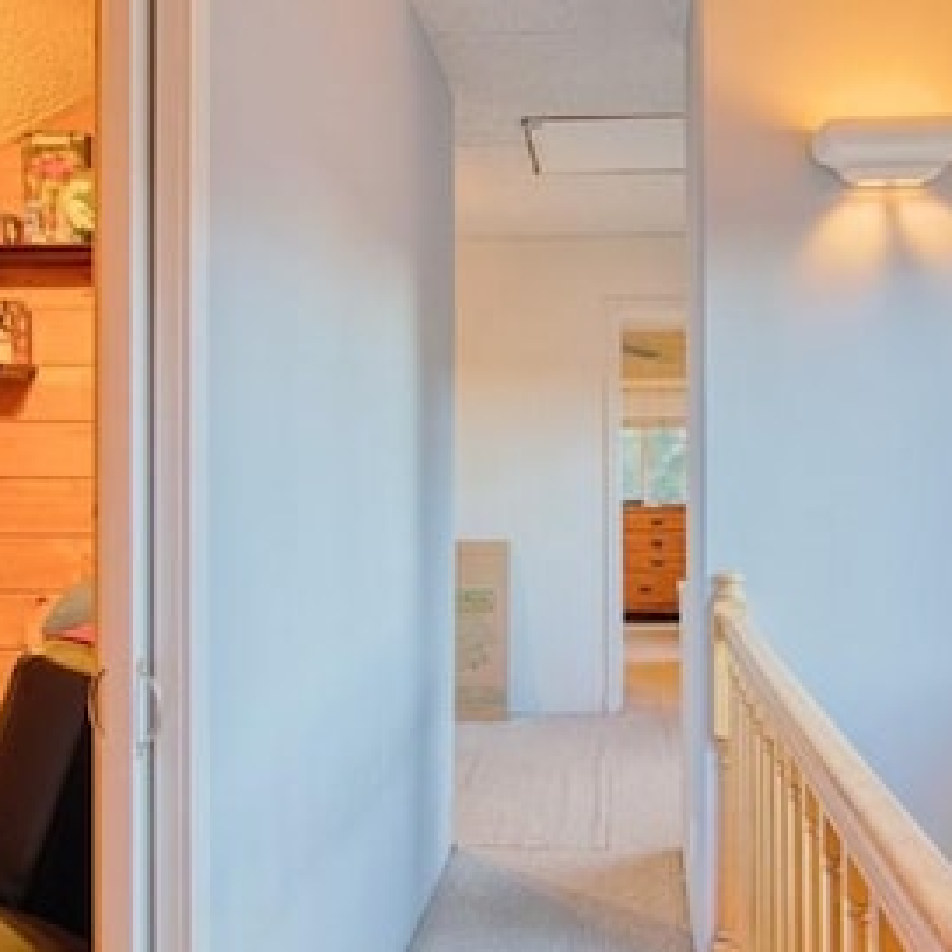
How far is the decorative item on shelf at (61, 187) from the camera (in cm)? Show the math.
Endpoints: (56, 130), (59, 244)
True size ≈ 30.3 cm
Apparent size = √((59 − 56)² + (244 − 130)²) = 114 px
Focal length ≈ 1040 px
Distance = focal length × true size ÷ apparent size = 1040 × 30.3 ÷ 114 = 276.4 cm
